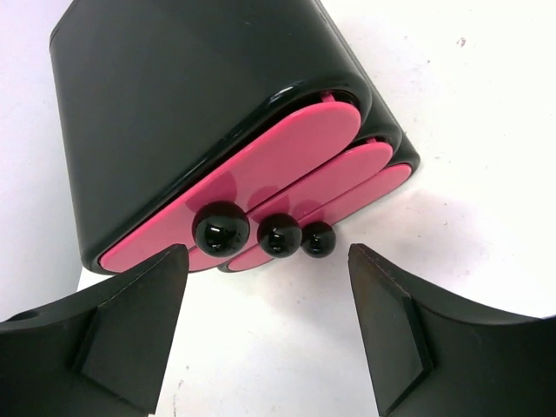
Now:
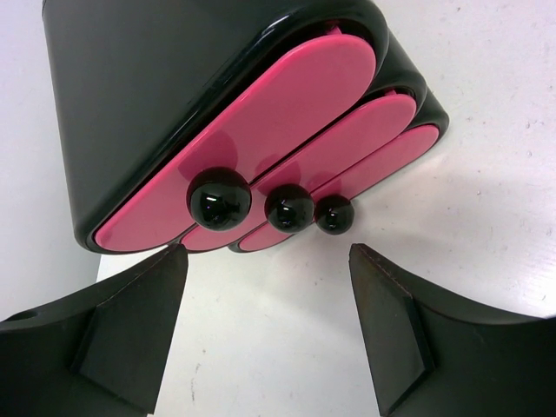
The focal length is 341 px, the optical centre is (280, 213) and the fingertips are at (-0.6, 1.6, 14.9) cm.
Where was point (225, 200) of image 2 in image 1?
[225, 229]
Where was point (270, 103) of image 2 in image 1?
[271, 152]
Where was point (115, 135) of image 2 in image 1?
[127, 171]
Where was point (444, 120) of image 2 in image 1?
[416, 159]
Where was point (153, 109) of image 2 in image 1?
[165, 151]
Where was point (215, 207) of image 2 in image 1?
[217, 236]
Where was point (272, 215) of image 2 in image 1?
[264, 241]
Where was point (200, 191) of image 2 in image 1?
[205, 222]
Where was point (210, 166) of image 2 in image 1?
[214, 200]
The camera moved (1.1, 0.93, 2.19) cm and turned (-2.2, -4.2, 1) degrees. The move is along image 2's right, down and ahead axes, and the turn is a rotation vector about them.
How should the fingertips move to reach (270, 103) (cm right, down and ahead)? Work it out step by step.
Same point in image 1: (271, 152)
Lens distortion: small
With the camera's turn undone = (271, 152) rotated by (2.2, 4.2, -1) degrees = (295, 138)
Disparity in y = 138 − 103 = 35 px
Pixels from centre = 138 − 213 = -75 px
Depth = (focal length × move down − pixels from centre × move ahead) / disparity = (341 × 0.93 − (-75) × 2.19) / 35 = (317.13 − (-164.25)) / 35 = 481.38 / 35 = 13.8 cm
Right of the camera = (x − centre x) × depth / focal length = (270 − 280) × 13.8 / 341 = -0.4 cm
Down from the camera = (y − centre y) × depth / focal length = (103 − 213) × 13.8 / 341 = -4.5 cm
From the fingertips = (right, down, depth) − fingertips = (-0.4, -4.5, 13.8) − (-0.6, 1.6, 14.9) = (0.2, -6.1, -1.1) cm
Would closing now pinch that exact spot? no
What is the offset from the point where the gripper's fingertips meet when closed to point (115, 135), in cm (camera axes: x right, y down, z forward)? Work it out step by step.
Same point in image 1: (127, 171)
Lens distortion: small
With the camera's turn undone = (127, 171) rotated by (2.2, 4.2, -1) degrees = (155, 161)
Disparity in x = 155 − 115 = 40 px
Pixels from centre = 155 − 280 = -125 px
Depth = (focal length × move right − pixels from centre × move ahead) / disparity = (341 × 1.1 − (-125) × 2.19) / 40 = (375.1 − (-273.75)) / 40 = 648.85 / 40 = 16.2 cm
Right of the camera = (x − centre x) × depth / focal length = (115 − 280) × 16.2 / 341 = -7.8 cm
Down from the camera = (y − centre y) × depth / focal length = (135 − 213) × 16.2 / 341 = -3.7 cm
From the fingertips = (right, down, depth) − fingertips = (-7.8, -3.7, 16.2) − (-0.6, 1.6, 14.9) = (-7.2, -5.3, 1.3) cm
Would closing now pinch that exact spot? no
